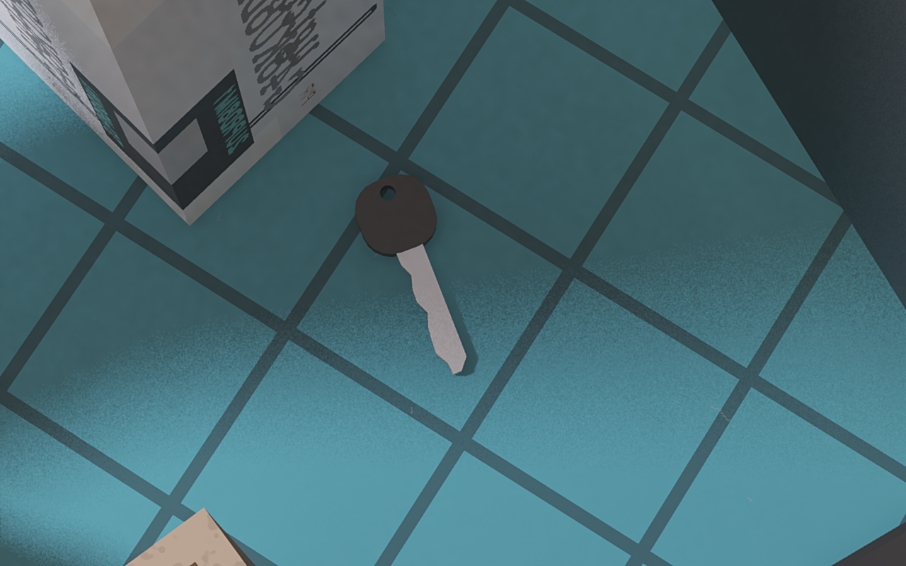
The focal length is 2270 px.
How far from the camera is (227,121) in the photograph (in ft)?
1.737

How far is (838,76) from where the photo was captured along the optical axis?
0.442 m

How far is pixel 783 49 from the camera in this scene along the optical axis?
1.526 ft

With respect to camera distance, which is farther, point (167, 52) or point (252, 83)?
point (252, 83)

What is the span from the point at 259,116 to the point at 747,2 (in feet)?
0.436

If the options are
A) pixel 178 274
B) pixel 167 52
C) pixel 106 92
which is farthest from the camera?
pixel 178 274

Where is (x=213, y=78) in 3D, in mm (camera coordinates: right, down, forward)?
(-52, -44, 495)

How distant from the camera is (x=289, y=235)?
1.888 ft

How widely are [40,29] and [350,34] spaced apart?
87 mm

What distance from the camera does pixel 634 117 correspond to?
0.583 m

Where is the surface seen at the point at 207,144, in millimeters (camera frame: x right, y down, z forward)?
(-57, -32, 531)

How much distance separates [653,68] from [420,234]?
0.246 feet

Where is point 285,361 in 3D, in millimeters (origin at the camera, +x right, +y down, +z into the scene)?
(-42, 20, 569)

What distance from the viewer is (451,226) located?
0.576 metres

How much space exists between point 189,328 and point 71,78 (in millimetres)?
78

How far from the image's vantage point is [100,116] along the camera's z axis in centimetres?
53.9

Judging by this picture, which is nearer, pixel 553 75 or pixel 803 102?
pixel 803 102

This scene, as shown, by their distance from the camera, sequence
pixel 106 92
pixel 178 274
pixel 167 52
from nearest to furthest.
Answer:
pixel 167 52 < pixel 106 92 < pixel 178 274

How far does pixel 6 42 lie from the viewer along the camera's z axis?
581 millimetres

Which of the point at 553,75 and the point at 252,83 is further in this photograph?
the point at 553,75

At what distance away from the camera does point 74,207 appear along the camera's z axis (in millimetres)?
576

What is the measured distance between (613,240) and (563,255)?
0.52 inches

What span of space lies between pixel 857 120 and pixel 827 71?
0.037 feet
